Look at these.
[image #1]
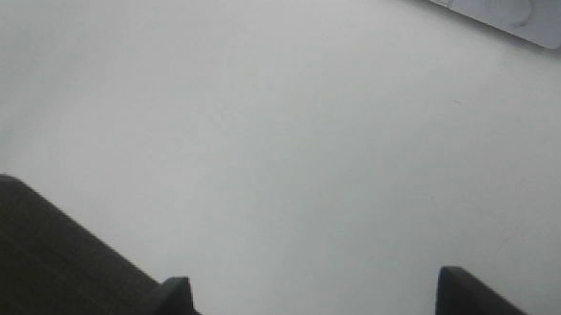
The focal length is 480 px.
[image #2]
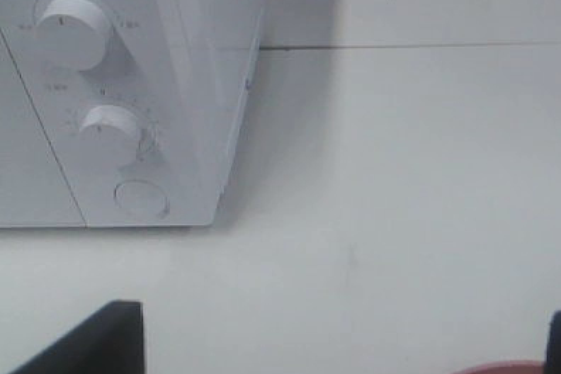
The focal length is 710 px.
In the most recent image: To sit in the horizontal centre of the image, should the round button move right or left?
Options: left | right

right

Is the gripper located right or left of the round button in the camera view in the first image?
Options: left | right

left

